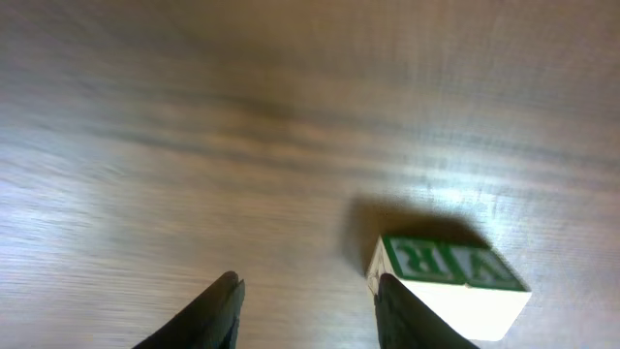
Prompt: Estimate the true distance between point column 532, row 46 and point column 498, row 312.
Response: 4.3 inches

Prompt: How much distance lies between point column 296, row 248 and point column 310, row 326, point to point?
Response: 2.2 inches

Prompt: What's the camera depth reading for point column 310, row 326?
Response: 7.0 inches

Prompt: Depth-wise, point column 498, row 312 or point column 198, row 289: which comes first?
Response: point column 498, row 312

Prompt: Please give distance of point column 508, row 203 from point column 198, row 289.
Response: 6.3 inches

Prompt: Which is nearest the camera out of point column 579, row 166 and point column 532, row 46?
Response: point column 532, row 46

Prompt: Looking at this photo, what's the depth of point column 508, row 203?
Response: 5.8 inches

Prompt: What's the range from the camera to point column 296, row 248?
Response: 6.0 inches

